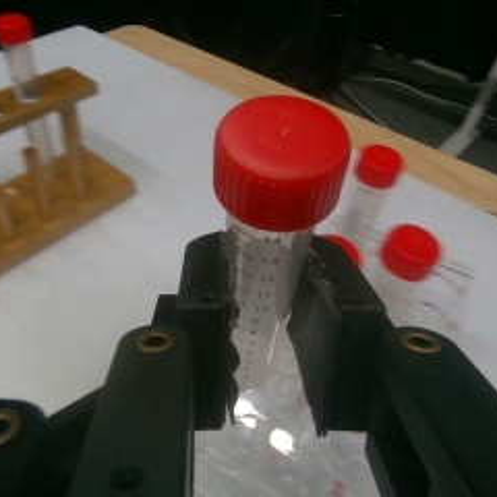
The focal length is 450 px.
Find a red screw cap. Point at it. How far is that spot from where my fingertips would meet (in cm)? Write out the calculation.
Where the fingertips would meet: at (252, 274), depth: about 11.2 cm
Red screw cap: at (282, 145), depth: about 5.4 cm
Ahead = object depth - fingertip depth = 5.4 - 11.2 = -5.8 cm
Right of the fingertips: about -0.1 cm
Down from the fingertips: about -1.9 cm
Total distance = sqrt(ahead^2 + right^2 + down^2) = sqrt((-5.8)^2 + (-0.1)^2 + (-1.9)^2) = 6.1 cm
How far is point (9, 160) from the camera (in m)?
0.392
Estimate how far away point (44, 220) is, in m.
0.318
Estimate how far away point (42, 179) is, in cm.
29.6
